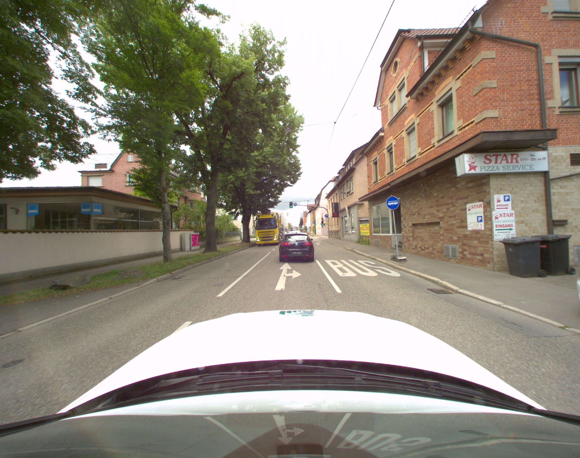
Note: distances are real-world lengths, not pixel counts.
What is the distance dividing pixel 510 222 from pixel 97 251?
672 inches

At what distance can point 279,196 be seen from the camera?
1243 inches

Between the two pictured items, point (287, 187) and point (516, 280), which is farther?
point (287, 187)

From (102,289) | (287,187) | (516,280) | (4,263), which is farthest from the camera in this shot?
(287,187)

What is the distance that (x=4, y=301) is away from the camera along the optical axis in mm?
5310

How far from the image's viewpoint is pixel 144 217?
68.9ft

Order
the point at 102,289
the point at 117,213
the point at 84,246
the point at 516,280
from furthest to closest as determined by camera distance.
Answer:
the point at 117,213
the point at 84,246
the point at 102,289
the point at 516,280

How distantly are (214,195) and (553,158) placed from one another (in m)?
16.5

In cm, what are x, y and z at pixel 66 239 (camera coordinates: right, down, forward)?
(-983, 50, 935)

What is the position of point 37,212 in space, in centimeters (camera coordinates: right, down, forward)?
(-1510, -87, 1280)

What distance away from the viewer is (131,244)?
13095mm

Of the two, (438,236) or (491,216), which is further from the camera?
(438,236)

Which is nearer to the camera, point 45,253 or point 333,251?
point 45,253

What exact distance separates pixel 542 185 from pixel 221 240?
28.4 metres

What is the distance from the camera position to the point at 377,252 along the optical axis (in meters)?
13.0

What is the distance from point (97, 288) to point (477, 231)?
12.1m

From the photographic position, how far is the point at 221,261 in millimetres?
12073

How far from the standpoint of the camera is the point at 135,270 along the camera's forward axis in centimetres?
796

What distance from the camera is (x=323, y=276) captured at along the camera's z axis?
7.09m

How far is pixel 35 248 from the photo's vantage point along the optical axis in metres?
8.25

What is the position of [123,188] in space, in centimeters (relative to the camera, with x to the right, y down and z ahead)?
(-2164, -489, 2753)

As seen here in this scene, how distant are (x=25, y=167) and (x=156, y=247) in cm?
865

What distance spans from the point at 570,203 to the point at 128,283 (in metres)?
14.2
